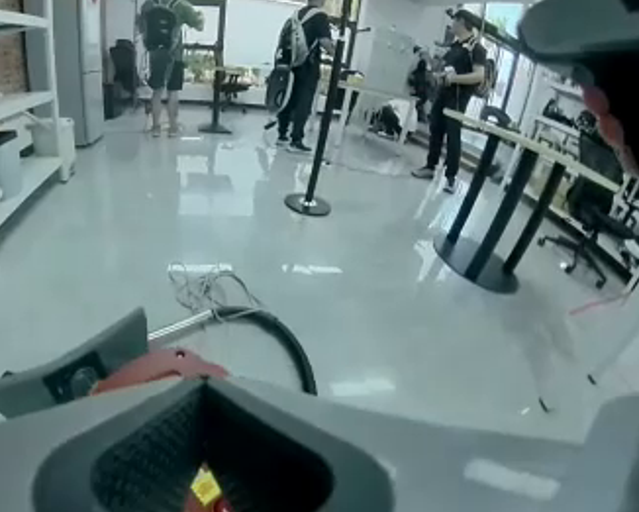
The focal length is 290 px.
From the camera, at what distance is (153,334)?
2.472 ft

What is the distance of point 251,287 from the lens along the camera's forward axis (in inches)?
42.32

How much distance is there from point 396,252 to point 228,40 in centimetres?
467.9

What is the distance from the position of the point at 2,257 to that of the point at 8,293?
0.820 ft

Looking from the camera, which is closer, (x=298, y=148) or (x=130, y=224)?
(x=130, y=224)

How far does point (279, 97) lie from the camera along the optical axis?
2760 millimetres

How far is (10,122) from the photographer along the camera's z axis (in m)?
1.215

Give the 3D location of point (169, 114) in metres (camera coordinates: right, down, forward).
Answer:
(-1.400, -1.441, 2.506)

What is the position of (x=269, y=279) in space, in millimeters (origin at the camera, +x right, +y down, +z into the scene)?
(-188, 92, 1148)

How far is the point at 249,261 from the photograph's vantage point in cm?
120.2

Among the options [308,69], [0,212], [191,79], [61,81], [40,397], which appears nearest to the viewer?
[40,397]

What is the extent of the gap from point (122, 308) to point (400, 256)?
1.319 metres

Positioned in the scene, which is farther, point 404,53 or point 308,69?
point 404,53

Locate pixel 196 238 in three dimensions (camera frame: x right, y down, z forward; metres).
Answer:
(-0.533, -0.078, 1.235)

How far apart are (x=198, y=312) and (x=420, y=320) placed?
0.844 meters

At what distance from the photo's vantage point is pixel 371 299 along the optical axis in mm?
1236

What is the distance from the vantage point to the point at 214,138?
107.80 inches

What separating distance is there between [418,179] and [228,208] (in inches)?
84.53

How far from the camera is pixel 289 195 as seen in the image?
6.078 feet

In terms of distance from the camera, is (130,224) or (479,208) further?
(479,208)

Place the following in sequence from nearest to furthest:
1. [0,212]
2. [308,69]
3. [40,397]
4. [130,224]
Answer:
[40,397] < [0,212] < [130,224] < [308,69]

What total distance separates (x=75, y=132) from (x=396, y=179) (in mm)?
2856

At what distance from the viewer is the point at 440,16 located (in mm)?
4544
